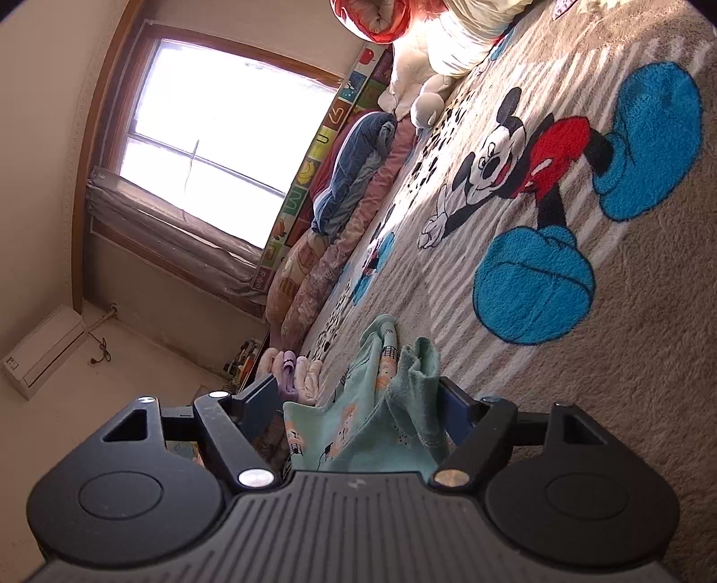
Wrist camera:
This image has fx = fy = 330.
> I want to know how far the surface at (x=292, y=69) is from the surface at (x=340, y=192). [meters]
0.835 m
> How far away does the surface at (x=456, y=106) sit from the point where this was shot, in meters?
0.622 m
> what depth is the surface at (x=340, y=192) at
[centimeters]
126.9 cm
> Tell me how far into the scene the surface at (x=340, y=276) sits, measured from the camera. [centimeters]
133.3 cm
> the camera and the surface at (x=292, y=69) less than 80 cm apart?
nope
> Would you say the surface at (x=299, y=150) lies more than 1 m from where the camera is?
yep
